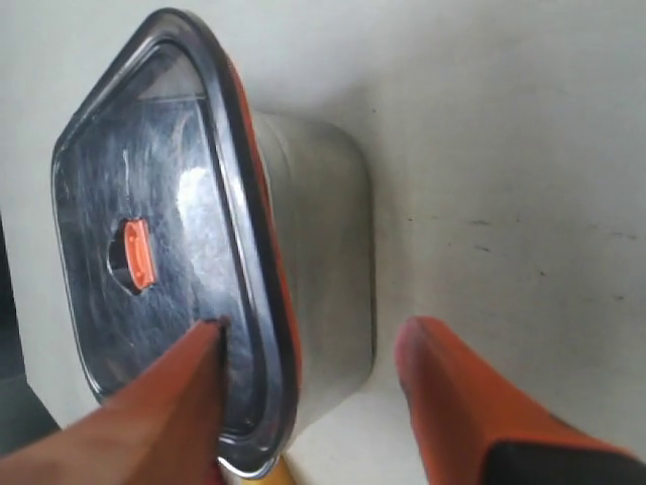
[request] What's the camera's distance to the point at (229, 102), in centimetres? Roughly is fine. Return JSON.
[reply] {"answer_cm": 15}
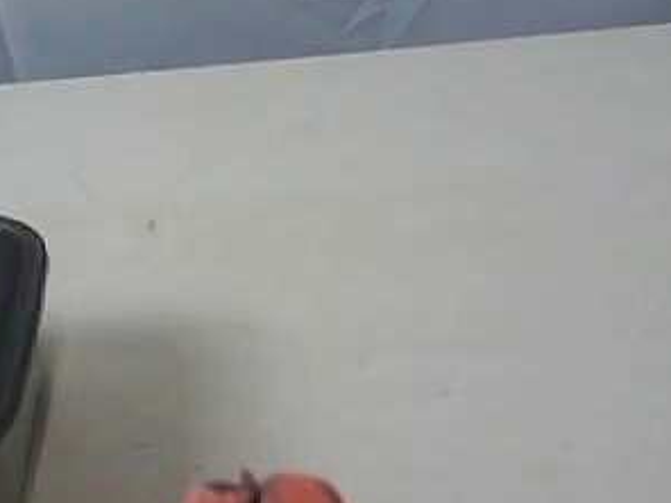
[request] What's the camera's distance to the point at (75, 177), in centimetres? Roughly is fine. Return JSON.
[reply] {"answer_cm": 59}
